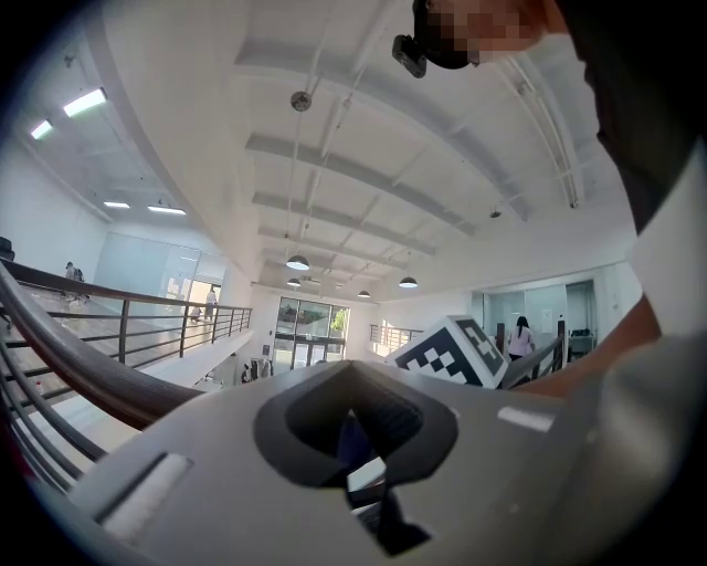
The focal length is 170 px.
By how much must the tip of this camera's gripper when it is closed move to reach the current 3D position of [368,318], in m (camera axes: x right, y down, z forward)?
(0.838, 1.557, 7.233)

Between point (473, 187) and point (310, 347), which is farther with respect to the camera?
point (310, 347)

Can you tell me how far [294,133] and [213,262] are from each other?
13.577 feet

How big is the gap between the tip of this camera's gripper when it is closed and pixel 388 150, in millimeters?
3043

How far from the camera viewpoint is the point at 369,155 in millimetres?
2338

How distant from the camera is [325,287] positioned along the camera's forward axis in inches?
256.14

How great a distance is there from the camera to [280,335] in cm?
613.1

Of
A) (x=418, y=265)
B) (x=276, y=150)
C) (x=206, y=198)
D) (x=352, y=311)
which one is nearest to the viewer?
(x=206, y=198)

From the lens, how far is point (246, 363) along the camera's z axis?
18.442 ft

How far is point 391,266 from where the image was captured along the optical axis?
19.307ft

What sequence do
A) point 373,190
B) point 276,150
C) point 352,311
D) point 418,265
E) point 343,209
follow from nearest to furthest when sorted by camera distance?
point 276,150, point 373,190, point 343,209, point 418,265, point 352,311

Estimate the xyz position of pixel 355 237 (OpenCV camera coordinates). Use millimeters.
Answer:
(167, -1341, 4798)

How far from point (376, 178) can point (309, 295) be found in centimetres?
501.1

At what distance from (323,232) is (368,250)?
1.608m

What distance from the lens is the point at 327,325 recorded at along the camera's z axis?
262.21 inches

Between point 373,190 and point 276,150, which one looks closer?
point 276,150

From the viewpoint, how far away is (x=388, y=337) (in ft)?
21.114

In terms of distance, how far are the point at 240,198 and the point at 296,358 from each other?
574.3 centimetres

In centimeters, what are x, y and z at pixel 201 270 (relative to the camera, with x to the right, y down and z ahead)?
(-430.8, -36.9, 396.9)

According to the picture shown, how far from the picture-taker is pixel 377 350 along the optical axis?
6760 mm

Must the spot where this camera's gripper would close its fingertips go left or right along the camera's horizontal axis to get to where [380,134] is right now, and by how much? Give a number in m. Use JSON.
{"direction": "right", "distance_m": 0.443}

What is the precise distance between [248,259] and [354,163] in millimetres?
3948

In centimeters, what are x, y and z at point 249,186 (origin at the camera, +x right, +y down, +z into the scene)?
(-208.2, -201.2, 290.8)

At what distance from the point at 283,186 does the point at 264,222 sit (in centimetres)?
166.3

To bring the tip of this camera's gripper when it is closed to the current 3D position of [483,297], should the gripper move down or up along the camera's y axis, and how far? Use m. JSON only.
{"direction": "down", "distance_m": 0.438}

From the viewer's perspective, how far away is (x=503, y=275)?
3078 mm
